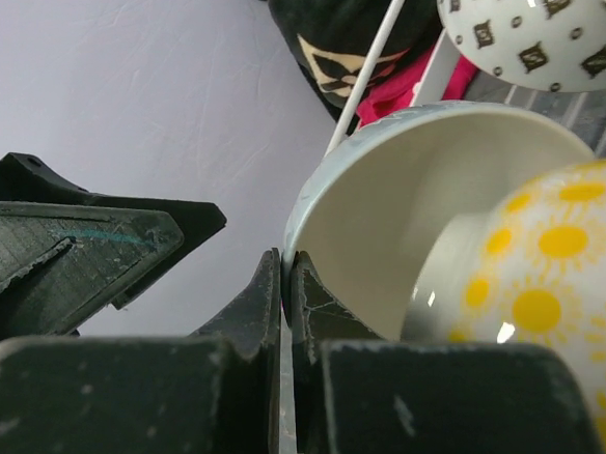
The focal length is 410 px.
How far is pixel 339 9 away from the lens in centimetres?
37.8

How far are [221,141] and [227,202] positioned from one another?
9.5cm

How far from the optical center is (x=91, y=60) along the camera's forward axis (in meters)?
0.535

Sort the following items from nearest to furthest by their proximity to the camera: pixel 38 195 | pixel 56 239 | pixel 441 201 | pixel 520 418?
pixel 520 418 → pixel 56 239 → pixel 441 201 → pixel 38 195

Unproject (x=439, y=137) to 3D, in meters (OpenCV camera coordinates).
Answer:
(0.045, -0.030, 0.135)

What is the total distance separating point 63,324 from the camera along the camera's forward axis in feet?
0.428

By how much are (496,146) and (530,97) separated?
190 millimetres

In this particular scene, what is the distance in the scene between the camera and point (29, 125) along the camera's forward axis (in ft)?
1.750

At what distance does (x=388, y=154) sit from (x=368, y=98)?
0.376m

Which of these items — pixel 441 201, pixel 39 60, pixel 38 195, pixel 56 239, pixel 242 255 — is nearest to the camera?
pixel 56 239

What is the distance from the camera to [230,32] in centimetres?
57.1

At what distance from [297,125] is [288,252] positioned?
20.65 inches

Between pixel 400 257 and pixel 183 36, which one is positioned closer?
pixel 400 257

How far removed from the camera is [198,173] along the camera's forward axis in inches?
23.99

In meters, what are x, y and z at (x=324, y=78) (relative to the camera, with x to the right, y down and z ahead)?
(0.026, -0.180, 0.486)

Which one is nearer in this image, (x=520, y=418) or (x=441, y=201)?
(x=520, y=418)

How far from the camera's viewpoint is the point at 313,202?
12.4 centimetres

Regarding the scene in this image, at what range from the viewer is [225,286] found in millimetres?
666

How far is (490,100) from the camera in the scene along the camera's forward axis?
32.8 centimetres

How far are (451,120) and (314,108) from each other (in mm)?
525

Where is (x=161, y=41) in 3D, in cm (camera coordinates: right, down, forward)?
(-19.7, -25.8, 55.1)

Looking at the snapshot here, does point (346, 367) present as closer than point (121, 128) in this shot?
Yes

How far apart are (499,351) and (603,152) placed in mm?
247
